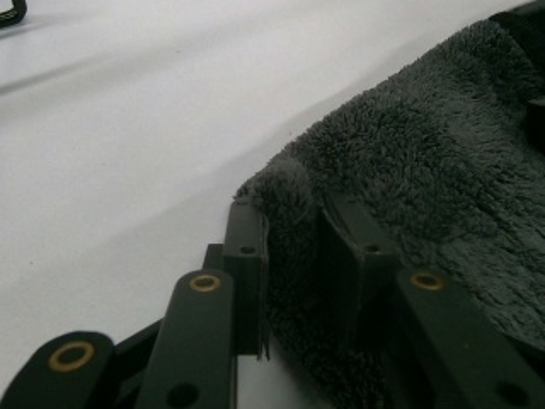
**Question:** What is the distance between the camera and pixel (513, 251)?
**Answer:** I'd estimate 10.1 cm.

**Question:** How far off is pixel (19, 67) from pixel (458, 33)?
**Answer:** Roughly 15.3 cm.

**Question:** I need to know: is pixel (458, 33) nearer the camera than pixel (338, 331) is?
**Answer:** no

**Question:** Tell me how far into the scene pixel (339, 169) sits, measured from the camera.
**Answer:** Its depth is about 10.2 cm.

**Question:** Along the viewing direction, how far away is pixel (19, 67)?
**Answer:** About 12.1 cm.

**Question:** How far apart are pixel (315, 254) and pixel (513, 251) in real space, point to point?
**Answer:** Roughly 5.4 cm.

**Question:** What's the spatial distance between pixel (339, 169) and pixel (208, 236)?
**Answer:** Straight line: 4.4 cm.

